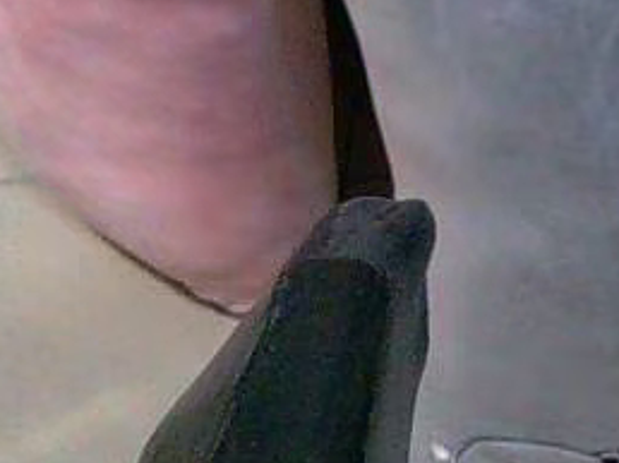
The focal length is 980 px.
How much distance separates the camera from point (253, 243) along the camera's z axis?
1.801 feet

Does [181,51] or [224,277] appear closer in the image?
[181,51]

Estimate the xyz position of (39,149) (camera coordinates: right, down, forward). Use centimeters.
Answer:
(-14.2, -4.5, 55.6)

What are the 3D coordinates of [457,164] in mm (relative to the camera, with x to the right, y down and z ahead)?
(52, -24, 345)

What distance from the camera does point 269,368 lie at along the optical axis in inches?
2.77

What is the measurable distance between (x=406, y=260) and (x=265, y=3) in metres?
0.359

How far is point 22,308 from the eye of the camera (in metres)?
0.660

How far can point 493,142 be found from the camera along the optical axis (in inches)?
12.79

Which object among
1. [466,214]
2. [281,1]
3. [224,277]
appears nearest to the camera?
[466,214]

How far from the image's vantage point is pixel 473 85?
12.36 inches

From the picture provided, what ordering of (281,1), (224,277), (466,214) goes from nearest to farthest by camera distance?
(466,214) → (281,1) → (224,277)

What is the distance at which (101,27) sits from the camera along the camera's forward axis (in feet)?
1.442

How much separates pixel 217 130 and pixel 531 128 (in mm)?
204

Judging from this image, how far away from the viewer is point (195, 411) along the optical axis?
71 millimetres

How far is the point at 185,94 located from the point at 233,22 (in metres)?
0.047

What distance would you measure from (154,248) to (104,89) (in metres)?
0.124

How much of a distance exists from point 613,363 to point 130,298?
14.05 inches

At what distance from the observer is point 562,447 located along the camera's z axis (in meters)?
0.428

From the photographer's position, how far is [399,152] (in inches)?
14.72

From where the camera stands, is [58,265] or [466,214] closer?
[466,214]

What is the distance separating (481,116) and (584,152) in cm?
3.7

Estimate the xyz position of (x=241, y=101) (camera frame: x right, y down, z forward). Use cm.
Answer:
(-3.1, -6.1, 46.5)
